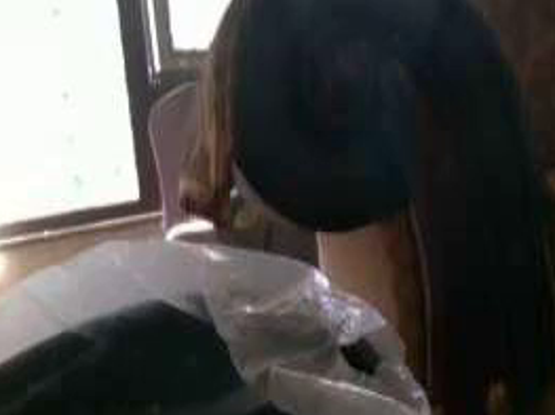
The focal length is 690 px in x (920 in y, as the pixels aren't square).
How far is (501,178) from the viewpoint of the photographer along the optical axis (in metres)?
0.651

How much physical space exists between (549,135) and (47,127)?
8.543 ft

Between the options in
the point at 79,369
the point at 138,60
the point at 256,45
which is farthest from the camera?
the point at 138,60

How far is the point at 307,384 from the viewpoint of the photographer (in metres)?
0.232

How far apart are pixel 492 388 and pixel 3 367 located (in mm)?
528

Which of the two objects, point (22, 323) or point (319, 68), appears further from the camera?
point (319, 68)

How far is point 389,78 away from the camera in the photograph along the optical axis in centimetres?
65.3

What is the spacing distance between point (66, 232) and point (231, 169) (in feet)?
8.695

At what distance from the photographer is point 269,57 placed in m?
0.632

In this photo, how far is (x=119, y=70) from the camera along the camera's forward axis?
10.854 ft

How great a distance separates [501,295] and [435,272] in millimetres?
67

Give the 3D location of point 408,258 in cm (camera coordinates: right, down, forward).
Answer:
(13.3, 3.9, 68.2)

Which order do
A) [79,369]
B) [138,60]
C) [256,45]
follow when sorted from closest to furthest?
[79,369], [256,45], [138,60]

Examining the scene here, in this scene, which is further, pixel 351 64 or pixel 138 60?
pixel 138 60

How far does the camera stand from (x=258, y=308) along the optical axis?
0.248 metres

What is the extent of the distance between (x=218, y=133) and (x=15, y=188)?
2.864 metres

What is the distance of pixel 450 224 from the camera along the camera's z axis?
2.165 ft

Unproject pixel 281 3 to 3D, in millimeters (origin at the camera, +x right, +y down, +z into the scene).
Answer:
(6, -138, 629)

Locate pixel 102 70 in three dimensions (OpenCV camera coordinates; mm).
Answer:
(-787, -468, 3304)

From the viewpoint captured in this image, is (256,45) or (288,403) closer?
(288,403)

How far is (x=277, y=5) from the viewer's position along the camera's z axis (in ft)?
2.061

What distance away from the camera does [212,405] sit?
0.233m

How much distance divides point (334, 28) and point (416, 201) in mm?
148
